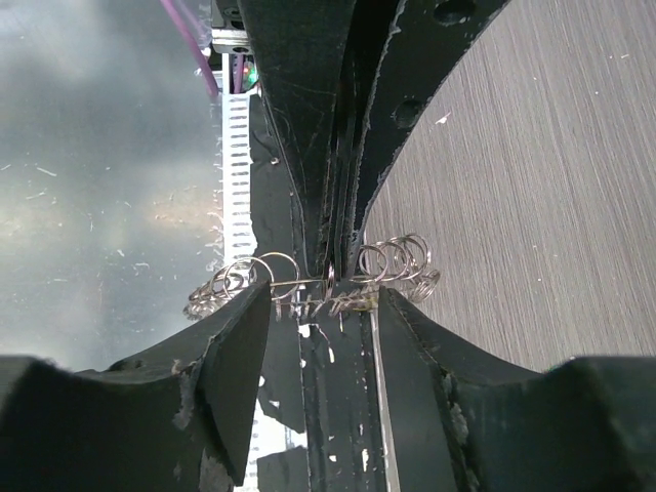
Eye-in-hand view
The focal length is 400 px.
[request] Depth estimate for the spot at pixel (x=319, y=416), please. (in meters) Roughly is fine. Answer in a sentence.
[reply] The spot at pixel (x=319, y=416) lies at roughly 0.36 meters from the camera.
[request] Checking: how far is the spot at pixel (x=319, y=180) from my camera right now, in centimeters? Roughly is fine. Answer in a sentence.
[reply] In camera coordinates, the spot at pixel (x=319, y=180) has a depth of 12 centimeters.
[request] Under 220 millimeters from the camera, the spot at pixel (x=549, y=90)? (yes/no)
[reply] no
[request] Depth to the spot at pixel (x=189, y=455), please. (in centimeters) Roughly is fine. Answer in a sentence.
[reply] From the lens, the spot at pixel (x=189, y=455) is about 7 centimeters away.
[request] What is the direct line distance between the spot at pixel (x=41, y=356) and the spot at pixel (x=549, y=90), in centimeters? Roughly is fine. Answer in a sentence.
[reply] Between the spot at pixel (x=41, y=356) and the spot at pixel (x=549, y=90), the distance is 59 centimeters.
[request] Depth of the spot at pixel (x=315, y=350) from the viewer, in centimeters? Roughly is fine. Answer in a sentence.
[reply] From the lens, the spot at pixel (x=315, y=350) is about 37 centimeters away.
